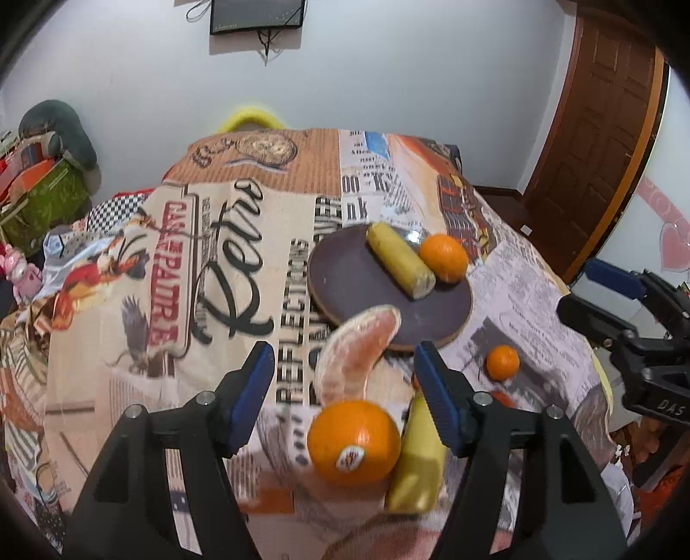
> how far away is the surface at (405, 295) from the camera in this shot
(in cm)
29.7
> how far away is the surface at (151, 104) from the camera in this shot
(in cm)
77.7
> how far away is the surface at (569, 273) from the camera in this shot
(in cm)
101.4
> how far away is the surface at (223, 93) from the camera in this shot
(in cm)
89.9
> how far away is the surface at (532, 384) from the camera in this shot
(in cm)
22.8
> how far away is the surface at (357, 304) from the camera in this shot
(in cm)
27.8
